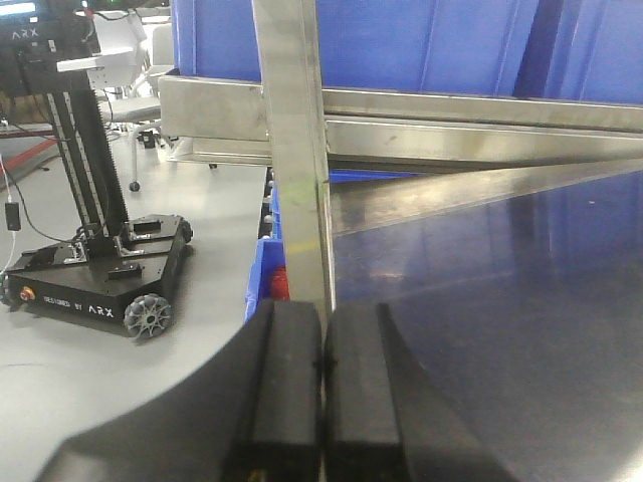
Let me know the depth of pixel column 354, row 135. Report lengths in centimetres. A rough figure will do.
Close to 59 centimetres.

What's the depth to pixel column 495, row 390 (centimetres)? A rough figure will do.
Around 28 centimetres.

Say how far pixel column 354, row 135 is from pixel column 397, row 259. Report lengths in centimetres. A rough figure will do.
About 22 centimetres apart.

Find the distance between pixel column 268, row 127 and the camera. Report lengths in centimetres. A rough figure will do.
56 centimetres.

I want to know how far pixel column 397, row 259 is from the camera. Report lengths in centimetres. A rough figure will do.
41 centimetres, roughly.

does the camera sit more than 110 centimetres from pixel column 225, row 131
no

